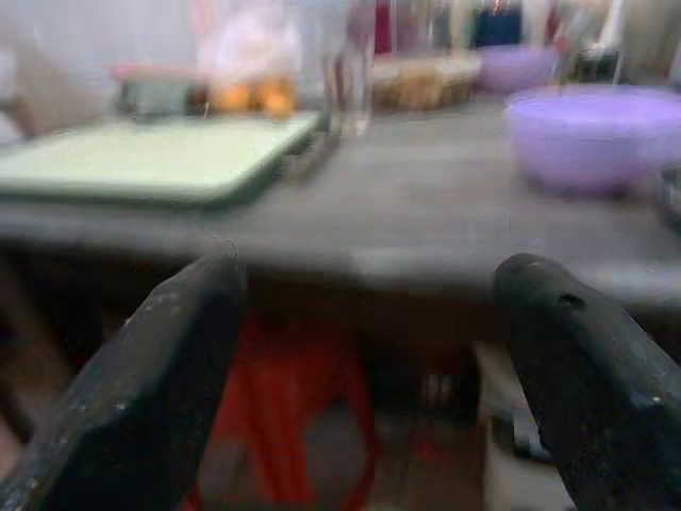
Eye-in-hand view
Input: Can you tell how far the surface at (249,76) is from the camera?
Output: Around 605 mm.
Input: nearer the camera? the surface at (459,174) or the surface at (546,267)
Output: The surface at (546,267) is in front.
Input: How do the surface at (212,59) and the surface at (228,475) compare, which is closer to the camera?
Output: The surface at (212,59), it seems.
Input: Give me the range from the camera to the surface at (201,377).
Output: Depth: 73 mm.
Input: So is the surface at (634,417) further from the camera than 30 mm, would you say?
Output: Yes.
